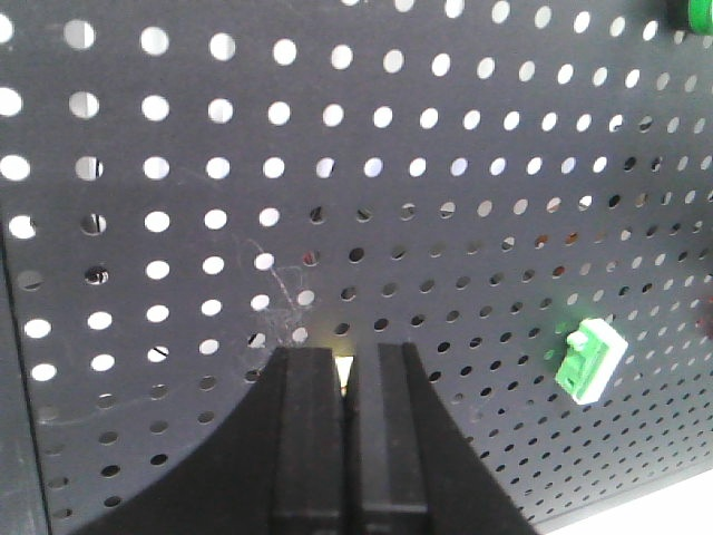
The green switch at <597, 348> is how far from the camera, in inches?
I'd say 9.6 in.

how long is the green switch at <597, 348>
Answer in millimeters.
around 39 mm

